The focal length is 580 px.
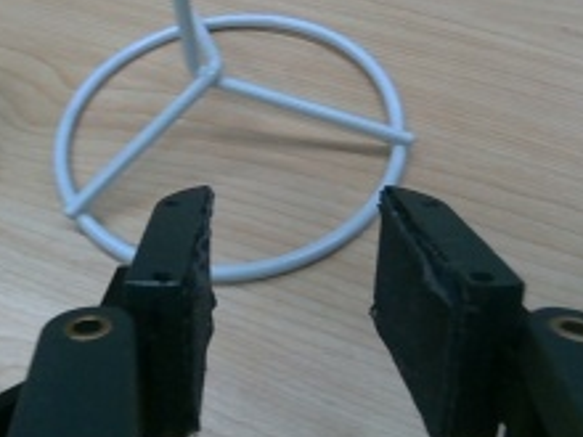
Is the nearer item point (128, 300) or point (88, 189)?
point (128, 300)

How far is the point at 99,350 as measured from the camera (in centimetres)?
6.4

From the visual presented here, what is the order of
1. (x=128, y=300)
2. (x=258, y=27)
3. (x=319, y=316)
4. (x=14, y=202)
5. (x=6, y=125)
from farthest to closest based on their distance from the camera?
(x=258, y=27)
(x=6, y=125)
(x=14, y=202)
(x=319, y=316)
(x=128, y=300)

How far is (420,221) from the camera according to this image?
92 mm

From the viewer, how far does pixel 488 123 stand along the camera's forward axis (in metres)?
0.223

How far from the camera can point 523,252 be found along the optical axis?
190 mm

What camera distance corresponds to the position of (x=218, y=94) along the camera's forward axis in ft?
0.776

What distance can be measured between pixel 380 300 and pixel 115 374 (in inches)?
2.47

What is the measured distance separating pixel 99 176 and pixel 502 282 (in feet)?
0.503

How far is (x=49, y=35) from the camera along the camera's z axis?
26.4 centimetres

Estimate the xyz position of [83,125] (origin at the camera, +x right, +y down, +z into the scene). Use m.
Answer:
(-0.085, -0.038, 0.228)

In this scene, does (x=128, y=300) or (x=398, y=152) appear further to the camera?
(x=398, y=152)

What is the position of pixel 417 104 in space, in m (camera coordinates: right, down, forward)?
(0.049, -0.045, 0.230)

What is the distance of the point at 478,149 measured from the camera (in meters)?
0.216

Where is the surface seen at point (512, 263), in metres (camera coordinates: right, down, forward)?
(0.069, 0.014, 0.188)

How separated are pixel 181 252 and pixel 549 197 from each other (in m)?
0.160

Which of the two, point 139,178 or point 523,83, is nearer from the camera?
point 139,178

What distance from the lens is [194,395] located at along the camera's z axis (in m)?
0.078

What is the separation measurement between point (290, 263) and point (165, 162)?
66 mm

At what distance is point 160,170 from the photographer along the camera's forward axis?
21.3 centimetres

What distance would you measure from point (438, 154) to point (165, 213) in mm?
144

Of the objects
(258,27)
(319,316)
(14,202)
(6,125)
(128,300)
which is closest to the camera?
(128,300)

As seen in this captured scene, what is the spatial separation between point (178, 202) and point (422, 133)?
0.143 m
